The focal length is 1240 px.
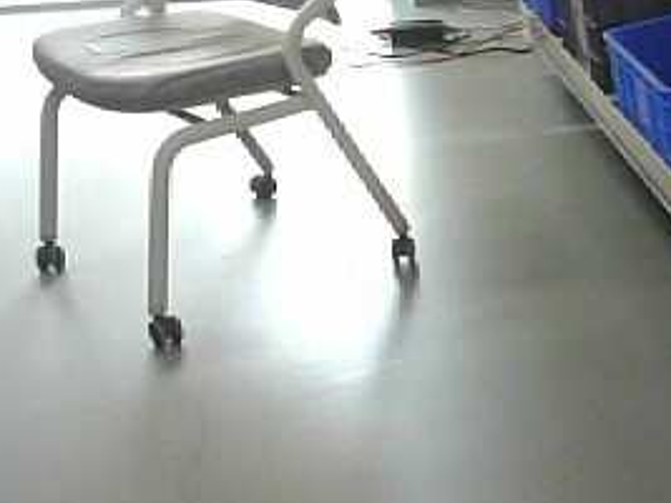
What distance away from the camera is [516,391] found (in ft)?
6.375

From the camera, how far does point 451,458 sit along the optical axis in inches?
70.66

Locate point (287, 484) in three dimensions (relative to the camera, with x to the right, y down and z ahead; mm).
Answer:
(-68, 333, 1787)

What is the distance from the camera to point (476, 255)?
2.414m

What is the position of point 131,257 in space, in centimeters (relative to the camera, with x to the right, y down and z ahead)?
(-40.1, 1.5, 256.5)

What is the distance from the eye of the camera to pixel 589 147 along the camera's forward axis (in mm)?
2880

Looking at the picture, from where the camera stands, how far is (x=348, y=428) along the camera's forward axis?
6.246 ft

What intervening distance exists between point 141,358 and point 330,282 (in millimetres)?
387

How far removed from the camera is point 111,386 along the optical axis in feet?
6.906

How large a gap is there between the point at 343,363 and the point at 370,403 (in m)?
0.142

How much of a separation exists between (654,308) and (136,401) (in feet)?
2.917

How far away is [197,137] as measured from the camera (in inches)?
85.43

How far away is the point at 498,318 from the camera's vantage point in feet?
7.126

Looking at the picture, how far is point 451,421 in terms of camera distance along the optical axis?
6.182 feet

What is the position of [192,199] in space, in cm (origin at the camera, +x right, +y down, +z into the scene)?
(-30.9, -11.1, 280.7)
